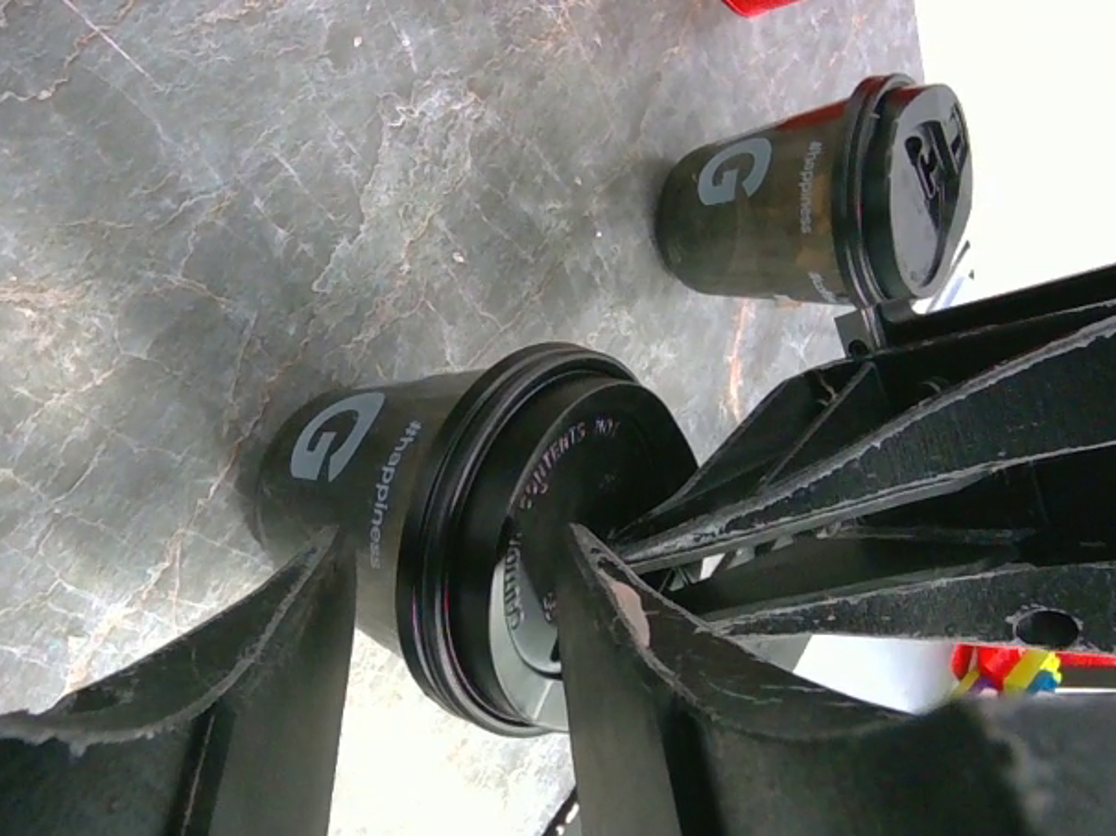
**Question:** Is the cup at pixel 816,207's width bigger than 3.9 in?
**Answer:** nope

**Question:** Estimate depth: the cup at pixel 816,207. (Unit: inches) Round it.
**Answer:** 11 in

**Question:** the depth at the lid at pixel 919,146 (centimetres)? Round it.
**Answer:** 29 cm

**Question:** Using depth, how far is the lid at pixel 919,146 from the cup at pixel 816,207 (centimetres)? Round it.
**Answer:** 5 cm

